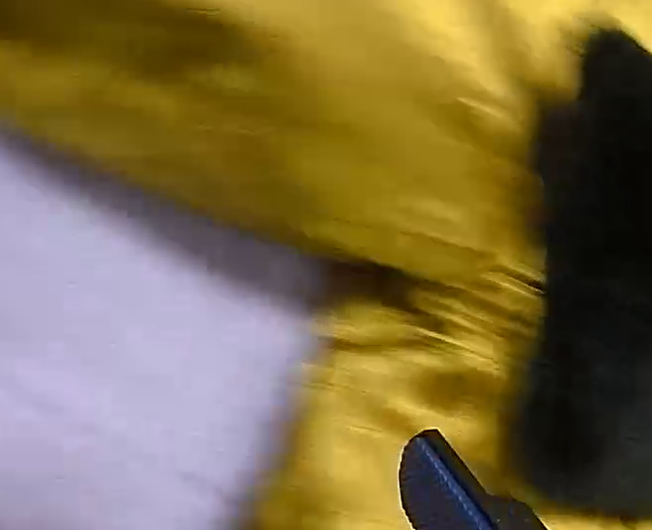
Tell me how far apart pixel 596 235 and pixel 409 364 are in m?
0.09

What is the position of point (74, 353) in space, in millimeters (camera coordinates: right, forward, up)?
(-84, 193, -30)

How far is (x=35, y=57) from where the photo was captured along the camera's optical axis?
0.629 ft

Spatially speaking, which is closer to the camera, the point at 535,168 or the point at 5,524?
the point at 5,524

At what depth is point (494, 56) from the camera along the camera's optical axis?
9.28 inches

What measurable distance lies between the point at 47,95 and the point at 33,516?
0.15 m

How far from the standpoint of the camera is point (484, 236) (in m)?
0.22

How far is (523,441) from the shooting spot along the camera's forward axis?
20.3 cm

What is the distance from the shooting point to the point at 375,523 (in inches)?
7.46

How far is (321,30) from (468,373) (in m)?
0.13

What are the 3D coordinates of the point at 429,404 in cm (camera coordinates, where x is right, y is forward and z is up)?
(3.7, 20.6, -4.7)

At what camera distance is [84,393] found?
0.19 metres

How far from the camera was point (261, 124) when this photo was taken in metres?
0.20

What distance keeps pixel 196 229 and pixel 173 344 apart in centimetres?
4.3

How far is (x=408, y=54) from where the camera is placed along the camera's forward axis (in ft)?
0.68

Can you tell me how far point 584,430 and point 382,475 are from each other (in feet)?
0.25

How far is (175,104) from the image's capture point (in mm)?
199

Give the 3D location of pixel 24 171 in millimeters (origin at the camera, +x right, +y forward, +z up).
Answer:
(-108, 202, 35)

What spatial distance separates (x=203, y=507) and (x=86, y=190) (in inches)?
4.74
